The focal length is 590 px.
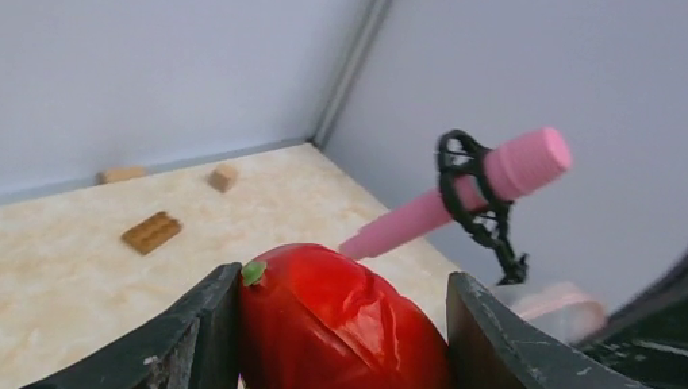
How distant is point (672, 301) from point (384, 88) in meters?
0.691

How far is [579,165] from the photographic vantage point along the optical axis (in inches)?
30.05

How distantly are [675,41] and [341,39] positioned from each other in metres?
0.447

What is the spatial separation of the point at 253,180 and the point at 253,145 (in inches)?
4.05

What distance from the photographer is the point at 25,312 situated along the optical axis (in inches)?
19.48

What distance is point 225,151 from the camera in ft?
2.759

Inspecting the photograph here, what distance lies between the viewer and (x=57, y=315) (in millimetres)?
505

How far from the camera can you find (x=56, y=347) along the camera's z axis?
0.480m

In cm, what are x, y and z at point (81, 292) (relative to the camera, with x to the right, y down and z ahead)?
(-24.3, 9.1, 53.6)

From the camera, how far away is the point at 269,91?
2.759 feet

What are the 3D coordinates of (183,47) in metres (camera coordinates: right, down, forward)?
(-0.183, -0.167, 0.668)

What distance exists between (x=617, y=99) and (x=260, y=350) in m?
0.710

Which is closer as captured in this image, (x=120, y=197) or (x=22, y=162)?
(x=22, y=162)

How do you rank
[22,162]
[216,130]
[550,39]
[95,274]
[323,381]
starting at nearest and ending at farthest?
[323,381]
[95,274]
[22,162]
[550,39]
[216,130]

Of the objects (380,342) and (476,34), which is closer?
(380,342)

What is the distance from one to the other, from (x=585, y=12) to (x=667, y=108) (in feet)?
0.499

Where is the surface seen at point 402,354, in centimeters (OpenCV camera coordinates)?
(1.2, 3.3, 12.0)

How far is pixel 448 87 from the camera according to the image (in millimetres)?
851

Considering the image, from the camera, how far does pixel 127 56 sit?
61.8 centimetres

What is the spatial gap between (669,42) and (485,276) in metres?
0.380

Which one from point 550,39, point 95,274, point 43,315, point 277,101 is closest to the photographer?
point 43,315

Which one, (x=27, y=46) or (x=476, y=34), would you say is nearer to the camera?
(x=27, y=46)

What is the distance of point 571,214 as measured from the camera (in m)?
0.782
